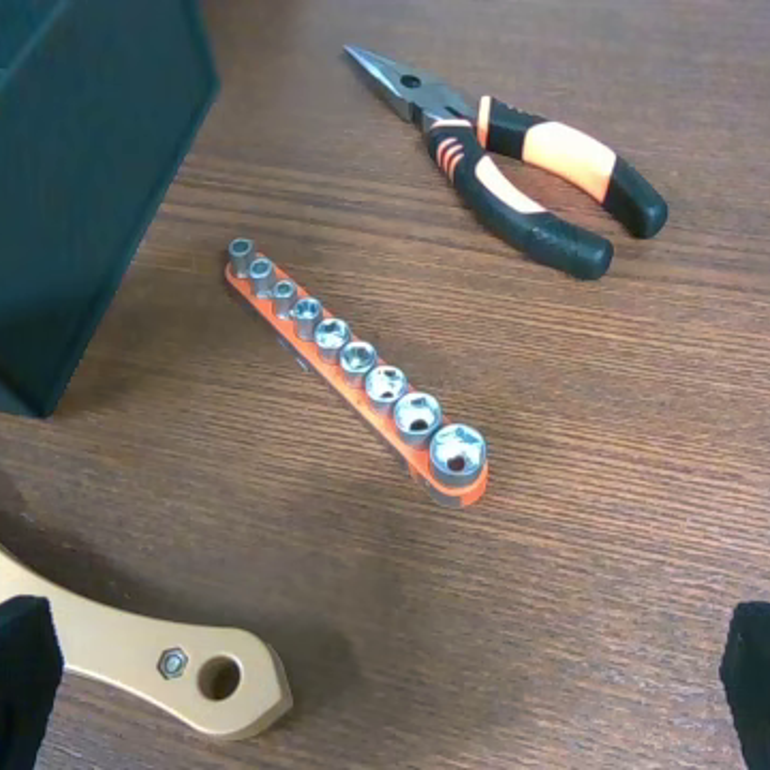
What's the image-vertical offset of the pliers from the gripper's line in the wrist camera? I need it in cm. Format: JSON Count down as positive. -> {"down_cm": -4.9}
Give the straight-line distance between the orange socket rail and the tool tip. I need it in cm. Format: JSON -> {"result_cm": 10.5}
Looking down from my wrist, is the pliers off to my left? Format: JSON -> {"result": false}
